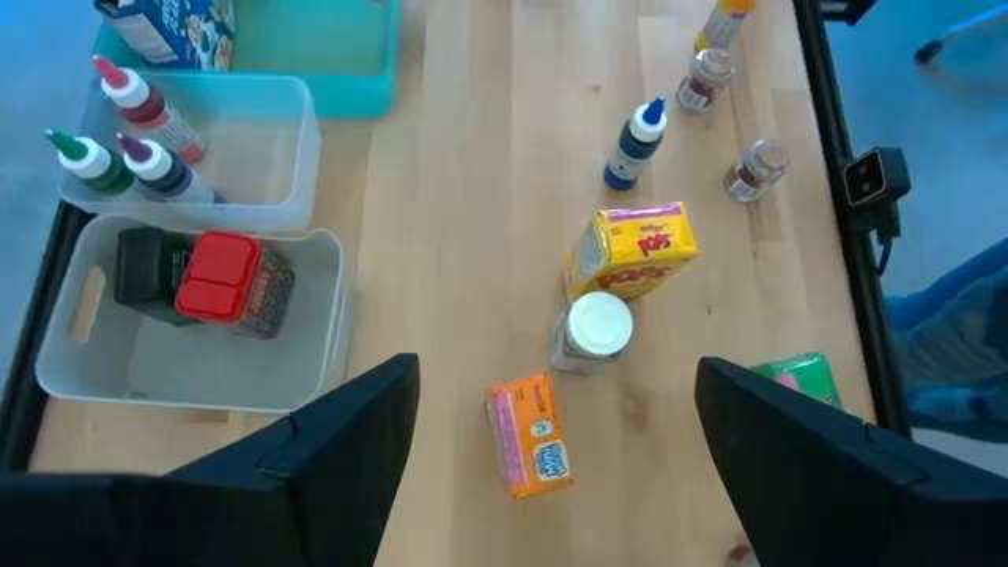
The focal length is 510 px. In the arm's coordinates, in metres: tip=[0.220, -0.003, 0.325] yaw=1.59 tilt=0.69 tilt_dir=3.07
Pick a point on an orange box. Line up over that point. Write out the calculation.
Orange box: pixel (523, 416)
Where the gripper would land: (501, 438)
Offset right in the picture ≈ 0.013 m
Offset up in the picture ≈ 0.013 m
Picture right, in the arm's axes = (cos(yaw), sin(yaw)) = (cos(1.59), sin(1.59)) = (-0.019, 1.000)
Picture up, in the arm's axes = (-sin(yaw), cos(yaw)) = (-1.000, -0.019)
Move = offset right × picture right + offset up × picture up = 0.013 × (-0.019, 1.000) + 0.013 × (-1.000, -0.019) = (-0.013, 0.013) m
Target = tip + move = (0.220, -0.003) + (-0.013, 0.013) = (0.207, 0.010) m
Length of the move = √((-0.013)² + 0.013²) = 0.018 m
Lined up before moving (within 0.02 m)? 0.018 < 0.02, so yes
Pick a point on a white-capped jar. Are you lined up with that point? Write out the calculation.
White-capped jar: pixel (592, 331)
Where the gripper would land: (501, 438)
Offset right in the picture ≈ 0.063 m
Offset up in the picture ≈ 0.071 m
Picture right, in the arm's axes = (cos(yaw), sin(yaw)) = (cos(1.59), sin(1.59)) = (-0.019, 1.000)
Picture up, in the arm's axes = (-sin(yaw), cos(yaw)) = (-1.000, -0.019)
Move = offset right × picture right + offset up × picture up = 0.063 × (-0.019, 1.000) + 0.071 × (-1.000, -0.019) = (-0.072, 0.062) m
Target = tip + move = (0.220, -0.003) + (-0.072, 0.062) = (0.148, 0.059) m
Length of the move = √((-0.072)² + 0.062²) = 0.095 m
Lined up (within 0.02 m)? 0.095 ≥ 0.02, so no
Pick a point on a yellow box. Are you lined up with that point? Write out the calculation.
Yellow box: pixel (635, 244)
Where the gripper would land: (501, 438)
Offset right in the picture ≈ 0.092 m
Offset up in the picture ≈ 0.127 m
Picture right, in the arm's axes = (cos(yaw), sin(yaw)) = (cos(1.59), sin(1.59)) = (-0.019, 1.000)
Picture up, in the arm's axes = (-sin(yaw), cos(yaw)) = (-1.000, -0.019)
Move = offset right × picture right + offset up × picture up = 0.092 × (-0.019, 1.000) + 0.127 × (-1.000, -0.019) = (-0.129, 0.090) m
Target = tip + move = (0.220, -0.003) + (-0.129, 0.090) = (0.091, 0.087) m
Length of the move = √((-0.129)² + 0.090²) = 0.157 m
Lined up (within 0.02 m)? 0.157 ≥ 0.02, so no
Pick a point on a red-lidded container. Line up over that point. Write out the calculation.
Red-lidded container: pixel (237, 289)
Where the gripper would land: (501, 438)
Offset right in the picture ≈ -0.190 m
Offset up in the picture ≈ 0.105 m
Picture right, in the arm's axes = (cos(yaw), sin(yaw)) = (cos(1.59), sin(1.59)) = (-0.019, 1.000)
Picture up, in the arm's axes = (-sin(yaw), cos(yaw)) = (-1.000, -0.019)
Move = offset right × picture right + offset up × picture up = -0.190 × (-0.019, 1.000) + 0.105 × (-1.000, -0.019) = (-0.101, -0.192) m
Target = tip + move = (0.220, -0.003) + (-0.101, -0.192) = (0.119, -0.195) m
Length of the move = √((-0.101)² + (-0.192)²) = 0.217 m
Lined up before moving (within 0.02 m)? 0.217 ≥ 0.02, so no
